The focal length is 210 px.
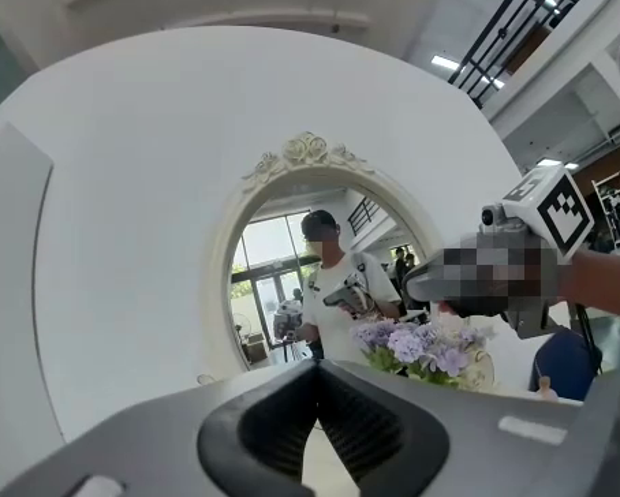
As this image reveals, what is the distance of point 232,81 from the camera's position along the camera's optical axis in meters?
0.510

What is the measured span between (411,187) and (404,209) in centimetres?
6.8

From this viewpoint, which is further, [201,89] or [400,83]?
[400,83]

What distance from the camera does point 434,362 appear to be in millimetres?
256

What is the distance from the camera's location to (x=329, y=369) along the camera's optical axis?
9.2cm

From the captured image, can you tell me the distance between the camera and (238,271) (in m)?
0.393

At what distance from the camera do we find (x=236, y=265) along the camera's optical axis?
0.395 metres

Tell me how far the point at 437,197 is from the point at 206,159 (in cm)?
57.0

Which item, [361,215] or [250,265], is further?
[361,215]

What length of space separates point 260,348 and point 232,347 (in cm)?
5.9

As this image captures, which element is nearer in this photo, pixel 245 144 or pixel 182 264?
pixel 182 264

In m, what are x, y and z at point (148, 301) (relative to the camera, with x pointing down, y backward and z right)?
(0.097, -0.332, -0.314)

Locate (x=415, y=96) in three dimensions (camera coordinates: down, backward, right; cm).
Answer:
(-56.6, -61.8, 38.1)

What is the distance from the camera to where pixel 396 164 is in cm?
48.5

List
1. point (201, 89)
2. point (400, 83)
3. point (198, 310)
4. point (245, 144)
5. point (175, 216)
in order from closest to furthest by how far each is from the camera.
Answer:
point (198, 310)
point (175, 216)
point (245, 144)
point (201, 89)
point (400, 83)

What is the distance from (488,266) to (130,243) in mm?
577

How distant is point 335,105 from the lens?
511 mm

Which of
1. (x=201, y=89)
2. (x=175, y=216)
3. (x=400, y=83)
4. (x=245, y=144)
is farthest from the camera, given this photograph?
(x=400, y=83)

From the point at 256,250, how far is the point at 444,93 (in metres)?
1.014

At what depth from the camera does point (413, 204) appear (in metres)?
0.459

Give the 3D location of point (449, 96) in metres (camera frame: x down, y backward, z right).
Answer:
(-0.688, -0.698, 0.610)

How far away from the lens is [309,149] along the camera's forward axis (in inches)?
17.28

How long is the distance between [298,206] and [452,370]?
1.411ft
